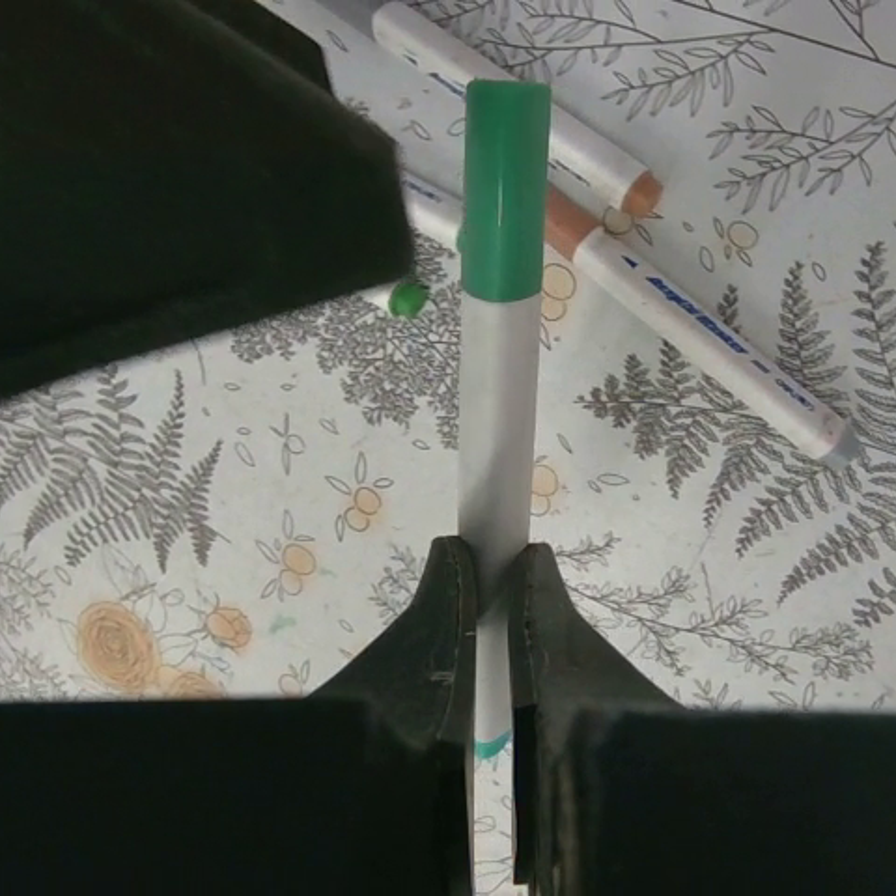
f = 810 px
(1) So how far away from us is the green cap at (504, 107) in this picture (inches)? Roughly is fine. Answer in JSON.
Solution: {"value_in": 4}
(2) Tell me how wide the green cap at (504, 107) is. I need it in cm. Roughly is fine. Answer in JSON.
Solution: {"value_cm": 1}
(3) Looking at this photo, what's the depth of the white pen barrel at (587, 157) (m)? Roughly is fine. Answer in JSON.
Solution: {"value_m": 0.21}
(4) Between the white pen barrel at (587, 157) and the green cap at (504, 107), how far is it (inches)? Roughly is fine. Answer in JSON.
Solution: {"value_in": 4}
